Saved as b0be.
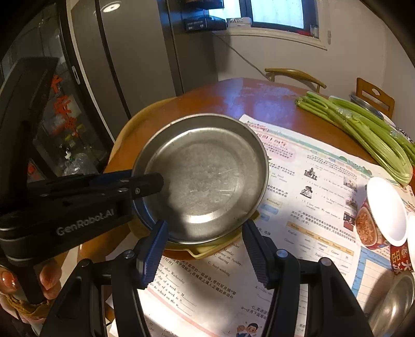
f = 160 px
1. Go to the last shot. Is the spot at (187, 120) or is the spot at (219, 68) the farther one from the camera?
the spot at (219, 68)
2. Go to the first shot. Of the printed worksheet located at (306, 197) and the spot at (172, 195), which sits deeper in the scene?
the printed worksheet located at (306, 197)
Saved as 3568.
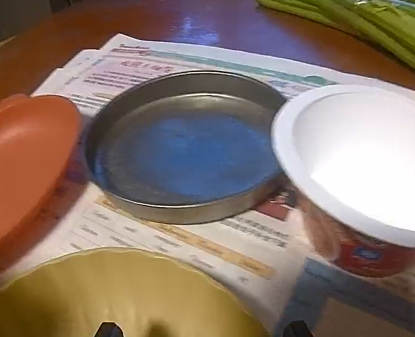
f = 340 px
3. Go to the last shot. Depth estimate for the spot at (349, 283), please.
14.6 cm
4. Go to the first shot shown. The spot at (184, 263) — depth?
15.5 cm
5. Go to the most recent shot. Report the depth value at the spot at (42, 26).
49.5 cm
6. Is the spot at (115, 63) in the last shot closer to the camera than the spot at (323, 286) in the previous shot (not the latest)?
no
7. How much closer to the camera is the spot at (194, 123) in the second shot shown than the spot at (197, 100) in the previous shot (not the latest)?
18.7 cm
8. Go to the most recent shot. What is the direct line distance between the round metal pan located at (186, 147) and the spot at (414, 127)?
14.2 cm
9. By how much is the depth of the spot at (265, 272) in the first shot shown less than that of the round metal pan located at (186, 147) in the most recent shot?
16.0 cm
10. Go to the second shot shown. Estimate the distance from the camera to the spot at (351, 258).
13.8 cm
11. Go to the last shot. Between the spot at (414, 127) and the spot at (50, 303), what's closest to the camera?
the spot at (50, 303)
